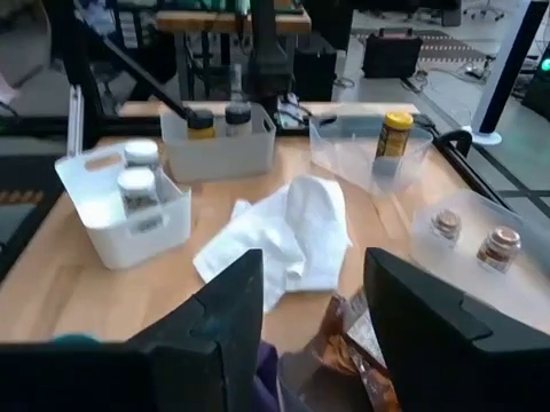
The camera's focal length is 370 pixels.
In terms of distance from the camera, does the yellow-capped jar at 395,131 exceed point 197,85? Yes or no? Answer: No.
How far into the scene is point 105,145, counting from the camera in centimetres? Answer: 76.8 cm.
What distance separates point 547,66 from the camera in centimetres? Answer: 336.5 cm.
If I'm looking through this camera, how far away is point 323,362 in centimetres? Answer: 35.0 cm.
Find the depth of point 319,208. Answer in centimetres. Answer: 51.9 cm.
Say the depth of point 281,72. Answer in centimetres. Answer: 73.2 cm.
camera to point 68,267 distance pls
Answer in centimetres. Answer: 49.0 cm.
